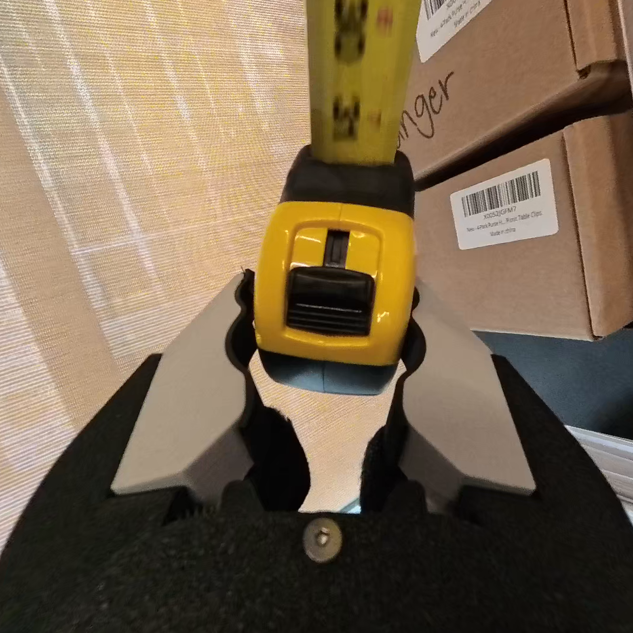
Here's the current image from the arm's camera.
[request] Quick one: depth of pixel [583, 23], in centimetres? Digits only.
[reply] 10.1
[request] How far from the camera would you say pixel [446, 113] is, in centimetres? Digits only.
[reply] 15.1
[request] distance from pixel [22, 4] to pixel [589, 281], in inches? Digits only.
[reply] 18.9
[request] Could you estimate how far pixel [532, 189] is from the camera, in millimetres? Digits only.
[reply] 129
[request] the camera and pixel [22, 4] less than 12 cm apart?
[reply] Nope
